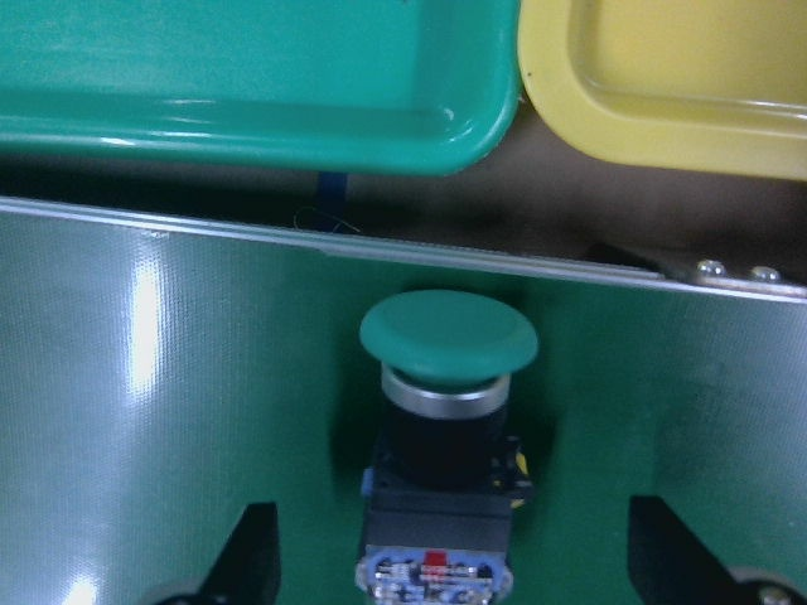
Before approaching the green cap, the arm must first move 0.00 meters left and 0.05 meters up.
